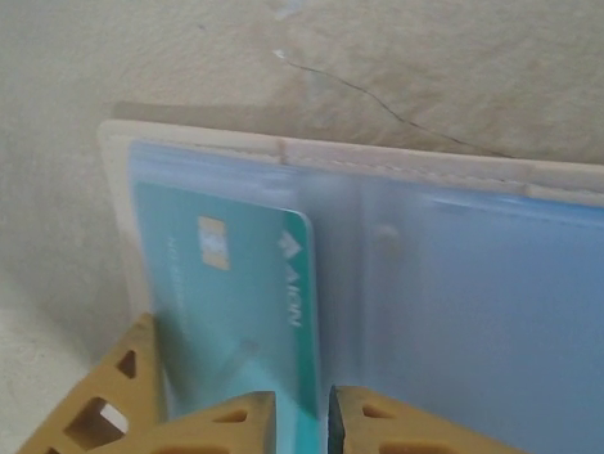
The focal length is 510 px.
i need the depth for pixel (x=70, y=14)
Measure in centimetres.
Its depth is about 12.9 cm.
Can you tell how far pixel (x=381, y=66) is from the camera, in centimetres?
Looks like 8.7 cm.
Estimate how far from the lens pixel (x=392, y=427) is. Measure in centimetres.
Roughly 7.5 cm from the viewpoint.
